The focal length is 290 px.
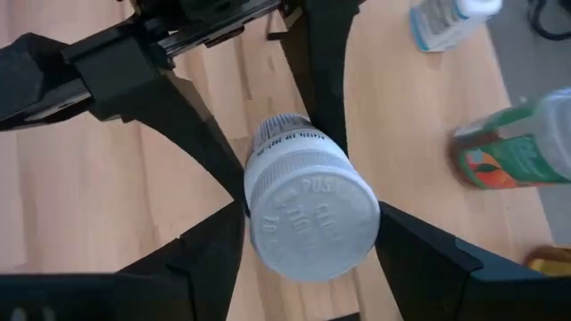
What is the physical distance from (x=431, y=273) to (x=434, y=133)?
0.229m

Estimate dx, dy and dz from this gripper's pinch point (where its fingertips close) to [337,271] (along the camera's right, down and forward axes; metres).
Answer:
(0.009, 0.020, -0.008)

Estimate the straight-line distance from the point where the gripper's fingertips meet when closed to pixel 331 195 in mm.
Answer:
21

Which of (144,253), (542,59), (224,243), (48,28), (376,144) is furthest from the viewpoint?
(542,59)

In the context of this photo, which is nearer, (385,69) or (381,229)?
(381,229)

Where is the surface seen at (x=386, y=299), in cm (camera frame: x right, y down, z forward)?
(8.4, 11.1, 23.3)

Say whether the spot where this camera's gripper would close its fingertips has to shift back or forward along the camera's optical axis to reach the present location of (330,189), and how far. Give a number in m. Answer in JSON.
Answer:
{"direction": "back", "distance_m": 0.019}

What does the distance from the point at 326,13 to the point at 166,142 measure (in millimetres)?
317

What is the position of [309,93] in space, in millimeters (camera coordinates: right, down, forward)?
(11, -30, 127)

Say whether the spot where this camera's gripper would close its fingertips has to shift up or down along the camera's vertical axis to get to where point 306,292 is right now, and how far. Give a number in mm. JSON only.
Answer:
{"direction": "down", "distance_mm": 147}

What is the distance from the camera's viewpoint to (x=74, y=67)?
96mm

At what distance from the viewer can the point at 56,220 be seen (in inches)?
13.19

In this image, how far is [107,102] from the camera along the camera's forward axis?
9.6 centimetres

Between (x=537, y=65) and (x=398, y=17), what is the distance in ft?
5.851

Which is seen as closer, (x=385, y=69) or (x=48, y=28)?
(x=385, y=69)

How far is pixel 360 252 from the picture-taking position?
9.9 cm

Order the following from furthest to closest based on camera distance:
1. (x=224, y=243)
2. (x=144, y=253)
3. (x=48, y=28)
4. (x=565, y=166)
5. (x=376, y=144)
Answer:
(x=48, y=28) → (x=144, y=253) → (x=376, y=144) → (x=565, y=166) → (x=224, y=243)

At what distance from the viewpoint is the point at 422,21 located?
263 mm

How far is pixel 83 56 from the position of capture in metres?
0.094

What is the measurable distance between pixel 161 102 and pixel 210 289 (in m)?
0.066

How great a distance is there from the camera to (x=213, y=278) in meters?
0.072

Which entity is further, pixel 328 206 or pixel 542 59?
pixel 542 59

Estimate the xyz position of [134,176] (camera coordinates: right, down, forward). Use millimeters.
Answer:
(-184, 17, 357)

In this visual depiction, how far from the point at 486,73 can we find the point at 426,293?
0.978 feet

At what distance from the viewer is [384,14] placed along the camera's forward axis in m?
0.279

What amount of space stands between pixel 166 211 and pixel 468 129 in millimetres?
333

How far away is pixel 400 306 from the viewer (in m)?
0.085
